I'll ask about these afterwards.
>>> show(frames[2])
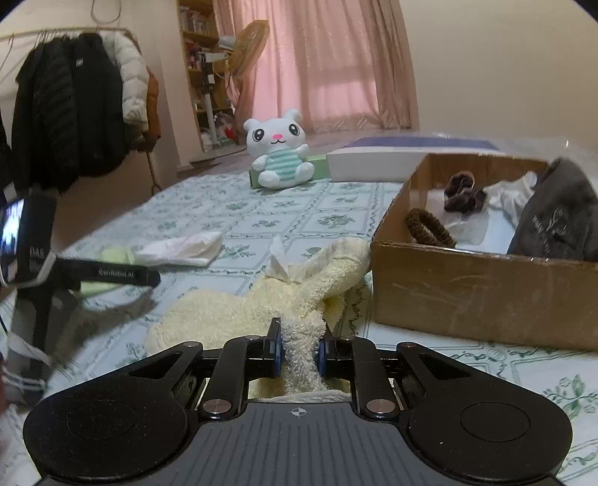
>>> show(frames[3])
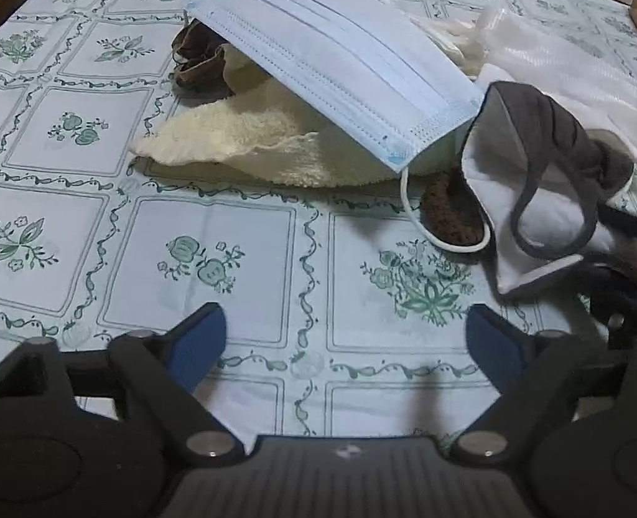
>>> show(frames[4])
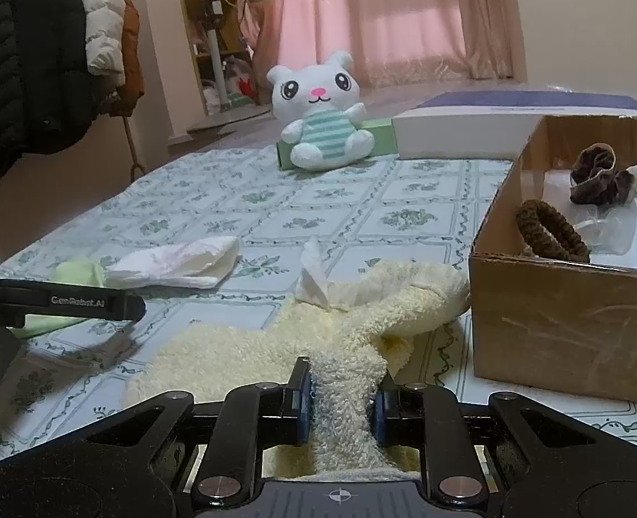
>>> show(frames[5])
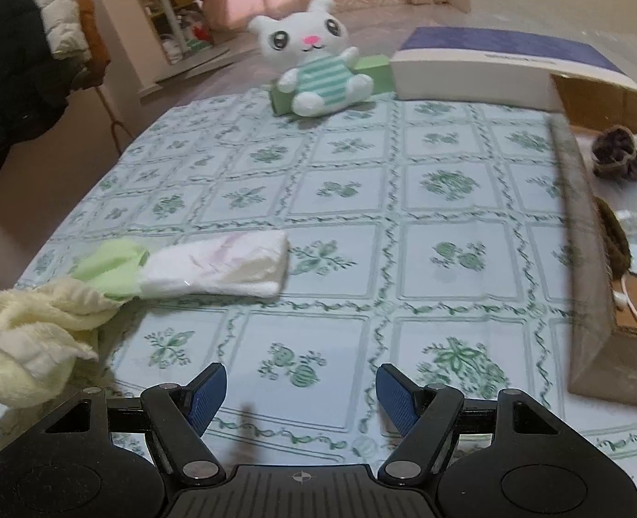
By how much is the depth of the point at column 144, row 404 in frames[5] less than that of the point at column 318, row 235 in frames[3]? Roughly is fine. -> 145 millimetres
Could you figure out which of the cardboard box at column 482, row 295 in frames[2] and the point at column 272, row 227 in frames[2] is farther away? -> the point at column 272, row 227 in frames[2]
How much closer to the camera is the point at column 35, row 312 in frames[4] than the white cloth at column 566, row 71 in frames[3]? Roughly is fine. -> 49 millimetres
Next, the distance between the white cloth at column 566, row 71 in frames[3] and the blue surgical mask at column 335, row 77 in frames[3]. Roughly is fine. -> 163 millimetres
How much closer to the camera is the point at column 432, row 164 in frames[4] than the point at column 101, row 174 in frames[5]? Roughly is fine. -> 807 millimetres
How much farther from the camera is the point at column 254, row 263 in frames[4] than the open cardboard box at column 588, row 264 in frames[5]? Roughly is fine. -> 180 millimetres
